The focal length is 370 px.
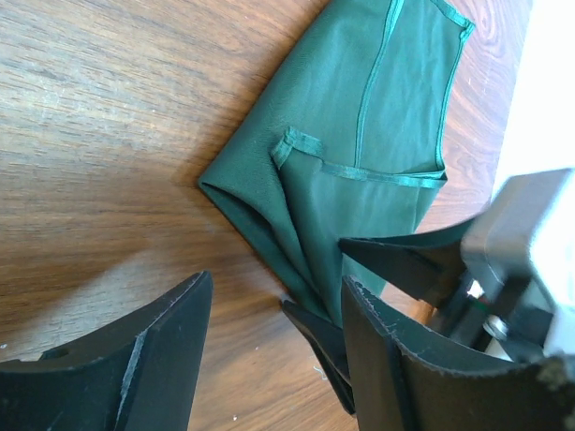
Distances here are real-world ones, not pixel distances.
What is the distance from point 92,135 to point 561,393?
154 mm

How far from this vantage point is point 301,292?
251mm

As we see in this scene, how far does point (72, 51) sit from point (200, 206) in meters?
0.082

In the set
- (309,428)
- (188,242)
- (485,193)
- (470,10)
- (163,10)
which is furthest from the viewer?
(485,193)

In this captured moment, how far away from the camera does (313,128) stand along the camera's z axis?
23.4 centimetres

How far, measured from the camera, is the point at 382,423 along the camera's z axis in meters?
0.081

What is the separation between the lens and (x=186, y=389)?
11.3cm

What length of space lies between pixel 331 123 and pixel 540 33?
2.199ft

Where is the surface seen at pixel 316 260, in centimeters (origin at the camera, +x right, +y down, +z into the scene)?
(2.0, 3.0, 24.2)

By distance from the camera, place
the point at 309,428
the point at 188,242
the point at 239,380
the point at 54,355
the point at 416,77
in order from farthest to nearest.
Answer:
1. the point at 416,77
2. the point at 309,428
3. the point at 239,380
4. the point at 188,242
5. the point at 54,355

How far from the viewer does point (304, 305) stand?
0.848 ft

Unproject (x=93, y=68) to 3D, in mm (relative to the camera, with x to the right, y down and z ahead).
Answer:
(-72, -54, 136)

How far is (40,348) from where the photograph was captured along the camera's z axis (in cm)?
14.0

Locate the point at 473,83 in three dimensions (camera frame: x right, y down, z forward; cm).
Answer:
(24.0, -17.0, 46.4)

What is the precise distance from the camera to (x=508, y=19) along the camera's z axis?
1.730ft

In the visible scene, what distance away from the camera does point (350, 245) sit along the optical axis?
0.835 ft

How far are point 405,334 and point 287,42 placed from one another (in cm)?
17.8

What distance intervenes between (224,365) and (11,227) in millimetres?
138

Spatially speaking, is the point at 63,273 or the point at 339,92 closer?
the point at 63,273

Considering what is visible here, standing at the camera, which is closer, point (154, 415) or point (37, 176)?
point (154, 415)

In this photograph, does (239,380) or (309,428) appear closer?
(239,380)

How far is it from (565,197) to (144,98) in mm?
156

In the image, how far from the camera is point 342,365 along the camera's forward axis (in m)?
0.178
